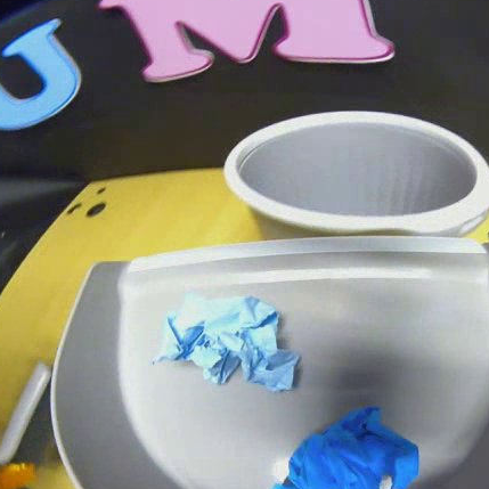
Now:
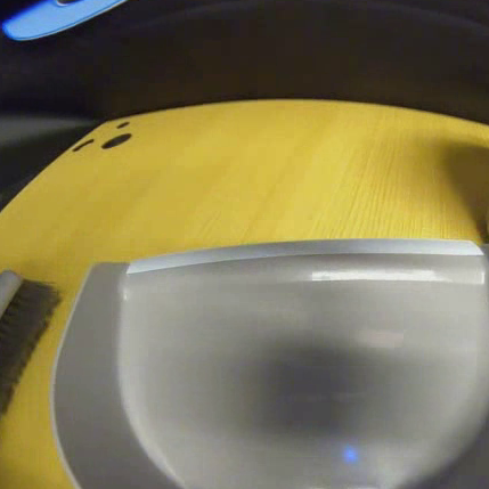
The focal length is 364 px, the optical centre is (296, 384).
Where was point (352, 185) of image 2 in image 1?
hidden
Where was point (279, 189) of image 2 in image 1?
hidden
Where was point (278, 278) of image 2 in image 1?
moved
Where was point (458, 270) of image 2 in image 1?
moved
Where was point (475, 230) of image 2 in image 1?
hidden
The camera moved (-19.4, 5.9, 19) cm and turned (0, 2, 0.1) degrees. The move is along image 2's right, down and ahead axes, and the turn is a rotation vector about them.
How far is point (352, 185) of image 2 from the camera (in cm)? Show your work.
Same point in image 1: hidden, so can't triangulate
Estimated depth ~ 31.3 cm
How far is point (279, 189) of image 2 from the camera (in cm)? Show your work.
Same point in image 1: hidden, so can't triangulate
Estimated depth ~ 31.7 cm
